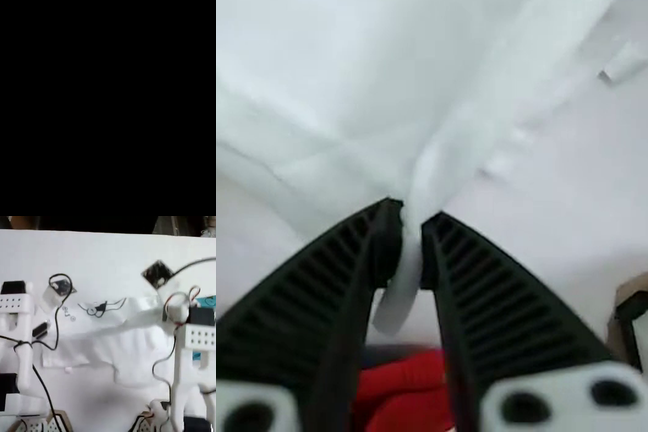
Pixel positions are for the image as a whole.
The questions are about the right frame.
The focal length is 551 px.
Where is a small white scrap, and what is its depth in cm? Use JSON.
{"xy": [621, 65], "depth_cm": 18.7}
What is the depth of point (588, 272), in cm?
22.7
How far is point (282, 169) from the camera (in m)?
0.18
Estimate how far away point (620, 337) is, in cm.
24.4
